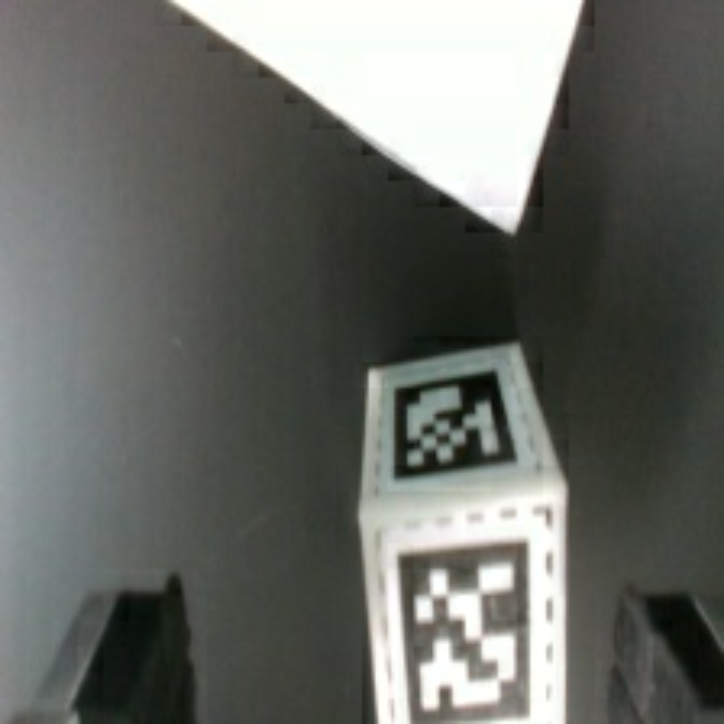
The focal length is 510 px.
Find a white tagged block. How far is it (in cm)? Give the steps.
Pixel: (463, 534)
Edge pixels: (363, 533), (564, 533)
Size in pixels = 564 - 363 = 201 px
True size ≈ 3.0 cm
Distance from the camera = focal length · true size / size in pixels = 510 · 3.0 / 201 = 7.6 cm
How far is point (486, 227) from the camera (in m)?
0.10
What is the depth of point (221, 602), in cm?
12.1
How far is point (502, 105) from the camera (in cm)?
9.2
